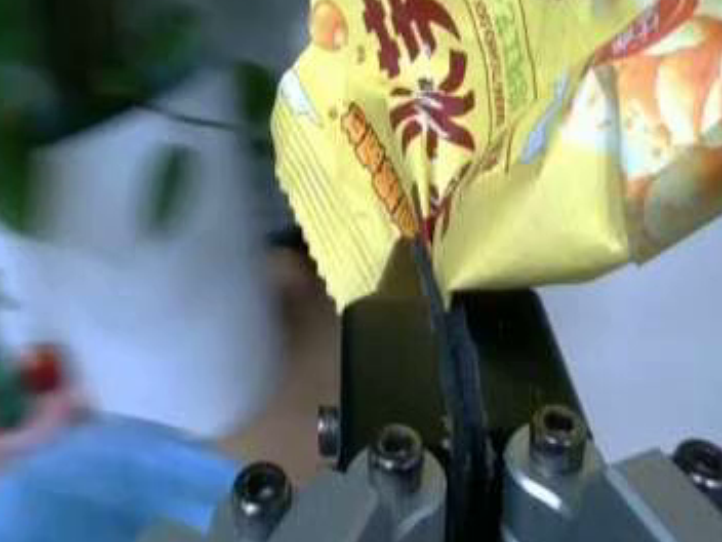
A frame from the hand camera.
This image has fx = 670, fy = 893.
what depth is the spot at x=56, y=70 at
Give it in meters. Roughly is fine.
0.77 m.
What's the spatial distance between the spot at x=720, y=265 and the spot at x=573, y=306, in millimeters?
83 mm.
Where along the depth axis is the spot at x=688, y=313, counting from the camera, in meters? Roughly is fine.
0.39 m.
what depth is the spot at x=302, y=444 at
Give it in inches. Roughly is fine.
41 in.
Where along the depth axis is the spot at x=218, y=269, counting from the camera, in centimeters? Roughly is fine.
100 cm.
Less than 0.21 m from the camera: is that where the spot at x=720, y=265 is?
No.
